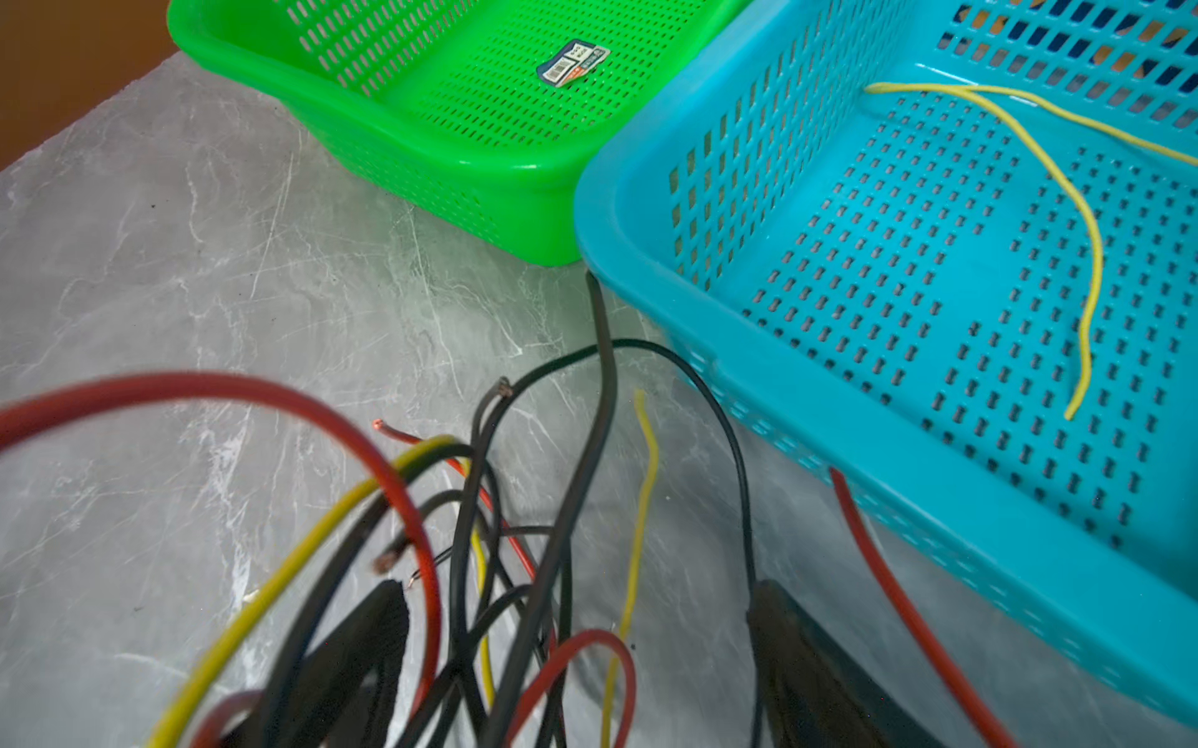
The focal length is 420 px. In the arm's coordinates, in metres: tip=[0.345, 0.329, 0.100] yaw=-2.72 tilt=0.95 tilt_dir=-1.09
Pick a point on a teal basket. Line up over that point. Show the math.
Teal basket: at (846, 242)
Going straight down, the gripper lands at: (604, 604)
Offset right in the picture ≈ 0.136 m
Offset up in the picture ≈ 0.167 m
Picture right, in the arm's axes = (cos(yaw), sin(yaw)) = (cos(-2.72), sin(-2.72)) = (-0.912, -0.409)
Picture up, in the arm's axes = (-sin(yaw), cos(yaw)) = (0.409, -0.912)
Move = offset right × picture right + offset up × picture up = 0.136 × (-0.912, -0.409) + 0.167 × (0.409, -0.912) = (-0.056, -0.208) m
Goal = tip + move = (0.345, 0.329) + (-0.056, -0.208) = (0.289, 0.121) m
Distance to move = √((-0.056)² + (-0.208)²) = 0.215 m
Already lined up (within 0.02 m)? 0.215 ≥ 0.02, so no
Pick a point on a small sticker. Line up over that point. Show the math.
Small sticker: at (580, 55)
Going straight down, the gripper lands at: (604, 604)
Offset right in the picture ≈ -0.014 m
Offset up in the picture ≈ 0.346 m
Picture right, in the arm's axes = (cos(yaw), sin(yaw)) = (cos(-2.72), sin(-2.72)) = (-0.912, -0.409)
Picture up, in the arm's axes = (-sin(yaw), cos(yaw)) = (0.409, -0.912)
Move = offset right × picture right + offset up × picture up = -0.014 × (-0.912, -0.409) + 0.346 × (0.409, -0.912) = (0.154, -0.310) m
Goal = tip + move = (0.345, 0.329) + (0.154, -0.310) = (0.499, 0.019) m
Distance to move = √(0.154² + (-0.310)²) = 0.346 m
Already lined up (within 0.02 m)? 0.346 ≥ 0.02, so no
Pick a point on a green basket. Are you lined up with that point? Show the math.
Green basket: at (409, 84)
Going straight down, the gripper lands at: (604, 604)
Offset right in the picture ≈ -0.144 m
Offset up in the picture ≈ 0.324 m
Picture right, in the arm's axes = (cos(yaw), sin(yaw)) = (cos(-2.72), sin(-2.72)) = (-0.912, -0.409)
Picture up, in the arm's axes = (-sin(yaw), cos(yaw)) = (0.409, -0.912)
Move = offset right × picture right + offset up × picture up = -0.144 × (-0.912, -0.409) + 0.324 × (0.409, -0.912) = (0.264, -0.237) m
Goal = tip + move = (0.345, 0.329) + (0.264, -0.237) = (0.609, 0.092) m
Distance to move = √(0.264² + (-0.237)²) = 0.355 m
Lined up (within 0.02 m)? 0.355 ≥ 0.02, so no
